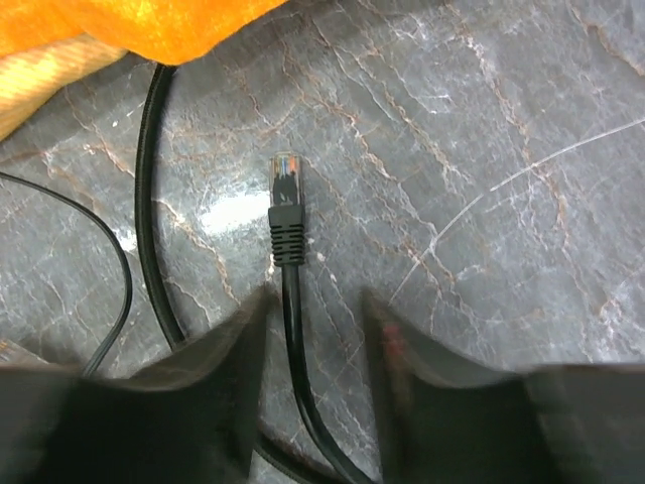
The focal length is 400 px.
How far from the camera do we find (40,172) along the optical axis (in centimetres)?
15.7

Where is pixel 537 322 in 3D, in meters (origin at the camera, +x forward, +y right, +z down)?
(0.155, 0.086, 0.031)

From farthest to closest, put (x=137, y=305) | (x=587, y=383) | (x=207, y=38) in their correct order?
(x=137, y=305)
(x=207, y=38)
(x=587, y=383)

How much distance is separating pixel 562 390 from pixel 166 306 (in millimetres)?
143

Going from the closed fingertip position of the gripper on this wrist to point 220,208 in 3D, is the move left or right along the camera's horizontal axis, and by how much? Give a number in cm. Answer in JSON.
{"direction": "left", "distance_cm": 3.8}

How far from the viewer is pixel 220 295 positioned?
0.154m

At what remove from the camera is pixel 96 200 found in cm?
15.6

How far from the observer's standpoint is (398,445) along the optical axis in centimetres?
7.6

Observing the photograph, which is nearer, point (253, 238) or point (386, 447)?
point (386, 447)

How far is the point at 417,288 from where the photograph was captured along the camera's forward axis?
0.509 feet

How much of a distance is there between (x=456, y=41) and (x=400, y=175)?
0.061 meters

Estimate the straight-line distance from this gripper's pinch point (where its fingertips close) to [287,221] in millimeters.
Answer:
31

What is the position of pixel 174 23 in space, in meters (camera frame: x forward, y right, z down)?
(0.110, -0.041, -0.062)

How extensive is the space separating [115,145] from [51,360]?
0.289 ft

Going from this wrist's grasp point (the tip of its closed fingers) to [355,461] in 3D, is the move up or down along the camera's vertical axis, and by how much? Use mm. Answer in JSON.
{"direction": "down", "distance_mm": 63}

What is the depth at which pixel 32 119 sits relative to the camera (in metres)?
0.158

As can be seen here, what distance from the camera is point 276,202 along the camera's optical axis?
0.502 feet

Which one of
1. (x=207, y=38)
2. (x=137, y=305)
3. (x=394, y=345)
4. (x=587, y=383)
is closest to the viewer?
(x=587, y=383)

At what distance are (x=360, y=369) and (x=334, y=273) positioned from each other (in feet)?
0.126

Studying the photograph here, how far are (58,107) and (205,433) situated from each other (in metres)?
0.156

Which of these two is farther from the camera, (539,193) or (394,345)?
(539,193)

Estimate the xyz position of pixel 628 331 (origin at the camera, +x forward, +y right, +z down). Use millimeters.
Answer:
(155, 122, 35)

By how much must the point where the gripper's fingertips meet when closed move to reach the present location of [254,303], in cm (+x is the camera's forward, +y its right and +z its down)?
(-2.4, -1.9, -0.2)

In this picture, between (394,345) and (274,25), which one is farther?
(274,25)

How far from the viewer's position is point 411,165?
0.519 feet

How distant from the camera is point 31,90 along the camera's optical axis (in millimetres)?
136

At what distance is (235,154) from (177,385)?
0.113 metres
